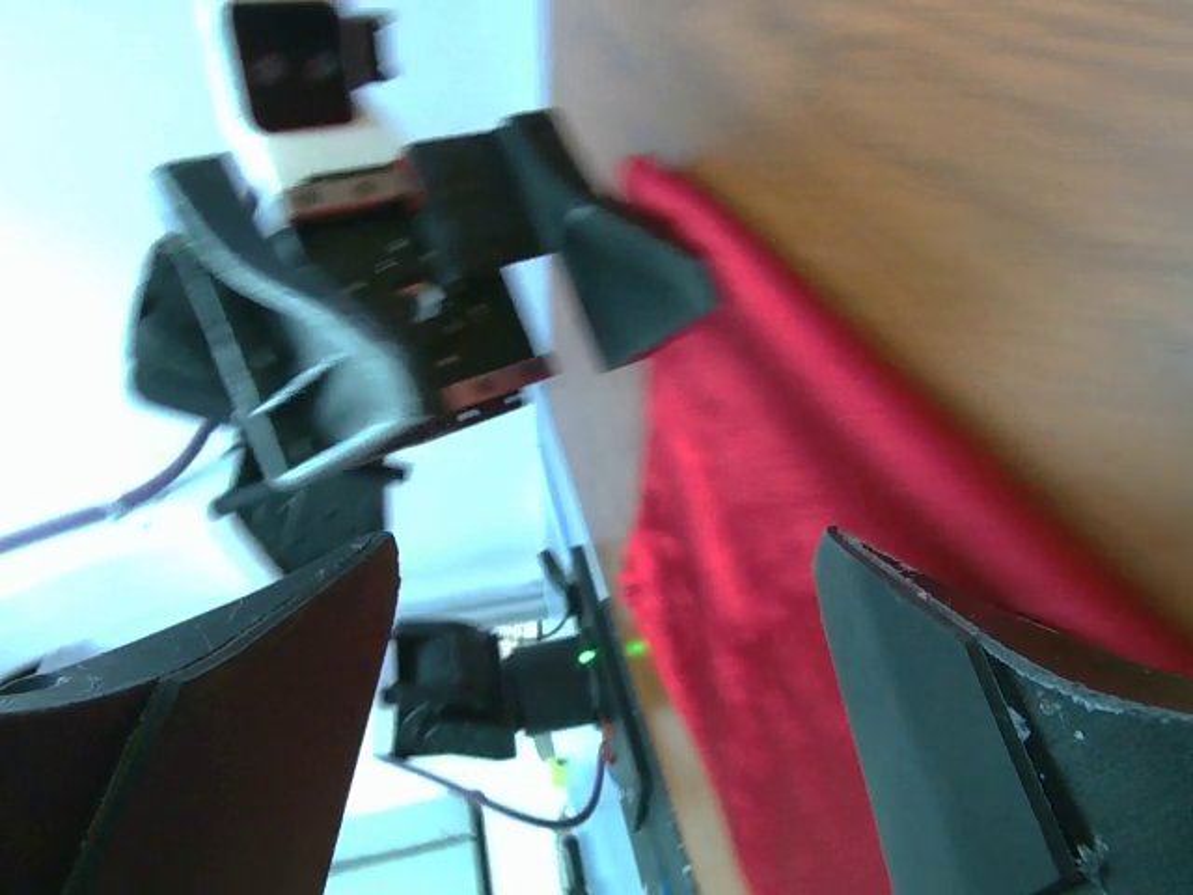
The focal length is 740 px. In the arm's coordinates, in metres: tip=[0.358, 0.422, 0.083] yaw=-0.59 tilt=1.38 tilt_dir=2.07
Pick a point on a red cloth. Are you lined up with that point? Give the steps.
Red cloth: pixel (789, 437)
Going straight down, the gripper lands at: (894, 514)
Gap right in the image ≈ -0.051 m
Gap up in the image ≈ -0.001 m
Image right, in the arm's axes = (cos(yaw), sin(yaw)) = (cos(-0.59), sin(-0.59)) = (0.831, -0.556)
Image up, in the arm's axes = (-sin(yaw), cos(yaw)) = (0.556, 0.831)
Move = gap right × image right + gap up × image up = -0.051 × (0.831, -0.556) + (-0.001) × (0.556, 0.831) = (-0.043, 0.028) m
New position = tip + move = (0.358, 0.422) + (-0.043, 0.028) = (0.315, 0.450) m
Distance to move = √((-0.043)² + 0.028²) = 0.051 m
Lined up (within 0.02 m)? 0.051 ≥ 0.02, so no
